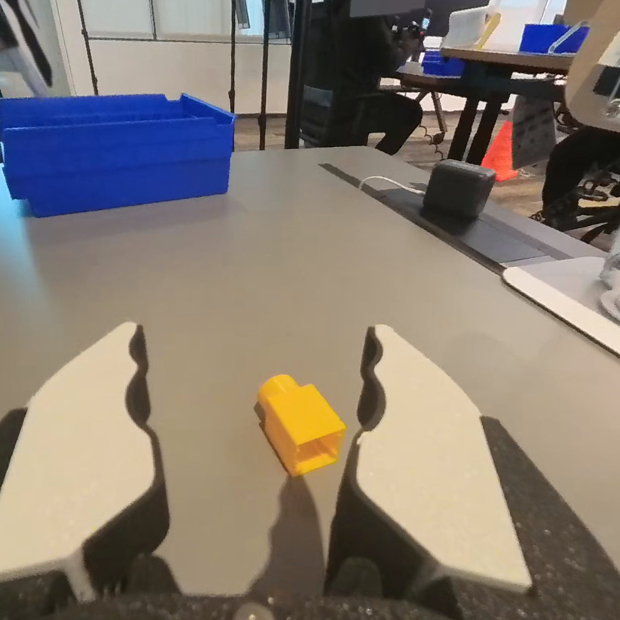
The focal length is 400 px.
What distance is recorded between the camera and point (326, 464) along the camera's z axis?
9.09 inches

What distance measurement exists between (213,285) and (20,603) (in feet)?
1.165

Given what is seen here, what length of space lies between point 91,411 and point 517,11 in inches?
284.95

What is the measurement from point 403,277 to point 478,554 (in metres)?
0.393

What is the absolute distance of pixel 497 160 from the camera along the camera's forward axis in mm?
3722

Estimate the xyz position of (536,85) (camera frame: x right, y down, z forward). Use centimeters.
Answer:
(93.0, -92.9, 198.9)

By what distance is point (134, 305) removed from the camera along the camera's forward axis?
34.5cm

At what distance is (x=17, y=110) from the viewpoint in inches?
22.07

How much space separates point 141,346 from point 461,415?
0.085 m

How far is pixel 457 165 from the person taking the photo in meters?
0.593

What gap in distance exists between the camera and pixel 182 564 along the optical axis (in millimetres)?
172

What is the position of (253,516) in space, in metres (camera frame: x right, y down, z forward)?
(-0.031, 0.110, 0.198)

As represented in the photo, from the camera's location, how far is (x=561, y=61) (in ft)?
5.983

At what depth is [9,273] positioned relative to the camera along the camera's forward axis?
36.6 centimetres

